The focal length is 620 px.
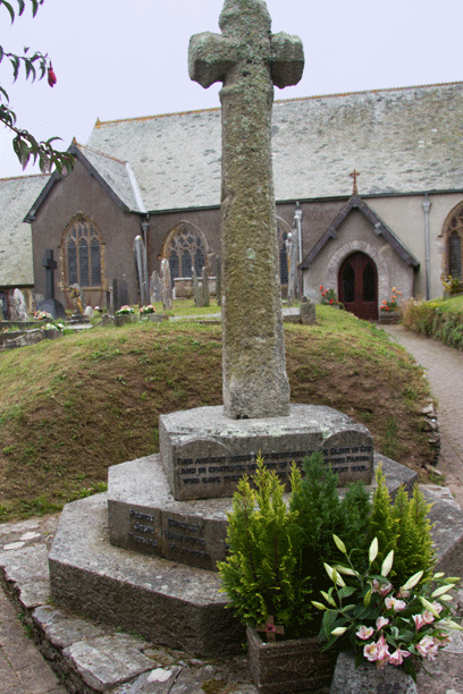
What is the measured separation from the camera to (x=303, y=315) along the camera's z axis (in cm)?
1191

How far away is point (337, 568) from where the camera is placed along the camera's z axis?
2.73 meters

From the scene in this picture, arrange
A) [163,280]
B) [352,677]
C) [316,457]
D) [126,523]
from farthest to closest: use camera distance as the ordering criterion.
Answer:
[163,280] > [126,523] > [316,457] > [352,677]

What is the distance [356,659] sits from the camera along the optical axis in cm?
259

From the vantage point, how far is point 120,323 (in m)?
11.4

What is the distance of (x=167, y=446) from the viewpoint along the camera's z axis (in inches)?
172

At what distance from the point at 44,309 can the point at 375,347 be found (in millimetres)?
14220

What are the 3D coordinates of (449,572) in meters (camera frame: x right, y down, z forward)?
(1.44, 1.49, 4.02)

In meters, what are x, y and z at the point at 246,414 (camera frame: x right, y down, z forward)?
(0.11, 0.50, 4.53)

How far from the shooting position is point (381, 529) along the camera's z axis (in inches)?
112

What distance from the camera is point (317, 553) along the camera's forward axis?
9.85 feet

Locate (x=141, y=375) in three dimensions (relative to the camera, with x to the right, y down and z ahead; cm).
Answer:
(-113, 36, 775)

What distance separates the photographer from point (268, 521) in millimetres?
2837

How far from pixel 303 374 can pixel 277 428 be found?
406cm

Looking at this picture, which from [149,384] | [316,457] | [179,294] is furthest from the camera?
[179,294]

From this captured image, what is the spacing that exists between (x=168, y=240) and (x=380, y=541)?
78.3ft

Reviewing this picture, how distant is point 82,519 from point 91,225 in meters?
22.8

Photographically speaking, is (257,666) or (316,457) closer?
(257,666)

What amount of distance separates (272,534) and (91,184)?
81.0ft

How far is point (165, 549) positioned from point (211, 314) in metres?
9.29

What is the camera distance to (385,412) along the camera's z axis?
7.79 meters

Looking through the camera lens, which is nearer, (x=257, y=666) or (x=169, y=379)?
(x=257, y=666)

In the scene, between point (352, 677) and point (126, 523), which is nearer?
point (352, 677)
